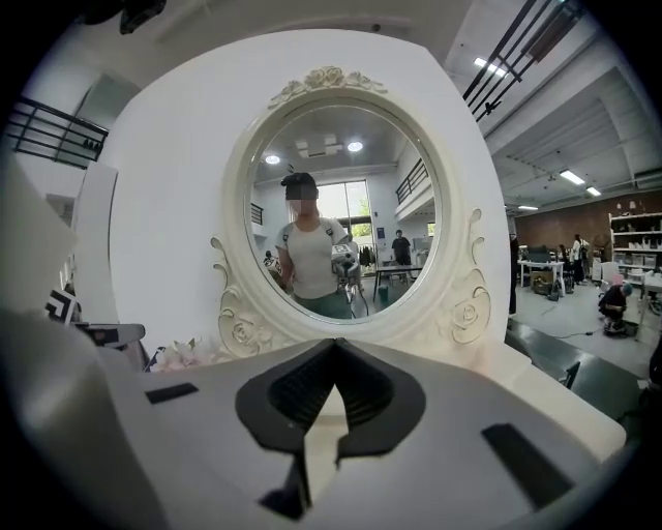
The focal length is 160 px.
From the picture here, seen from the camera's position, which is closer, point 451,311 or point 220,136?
point 451,311

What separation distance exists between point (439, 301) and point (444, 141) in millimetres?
362

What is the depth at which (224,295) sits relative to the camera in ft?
1.03

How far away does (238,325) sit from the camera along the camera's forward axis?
0.992 feet

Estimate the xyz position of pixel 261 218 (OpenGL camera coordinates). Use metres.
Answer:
(-0.164, 0.104, -0.330)

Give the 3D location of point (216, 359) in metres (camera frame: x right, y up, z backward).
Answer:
(-0.306, -0.251, -0.317)

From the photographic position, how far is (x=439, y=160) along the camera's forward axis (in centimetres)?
26.1

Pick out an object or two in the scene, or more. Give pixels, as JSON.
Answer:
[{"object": "mirror", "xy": [336, 207]}]

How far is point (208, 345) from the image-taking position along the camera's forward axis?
34.1 centimetres

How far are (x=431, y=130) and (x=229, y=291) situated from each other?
1.925 feet

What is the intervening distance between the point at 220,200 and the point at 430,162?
19.01 inches

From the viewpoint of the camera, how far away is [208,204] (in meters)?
0.34

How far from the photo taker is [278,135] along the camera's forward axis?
0.31m

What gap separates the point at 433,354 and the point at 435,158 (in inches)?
16.77

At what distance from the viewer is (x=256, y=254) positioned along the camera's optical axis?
0.32 meters

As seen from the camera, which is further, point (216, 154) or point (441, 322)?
point (216, 154)

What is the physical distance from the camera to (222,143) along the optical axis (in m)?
0.33
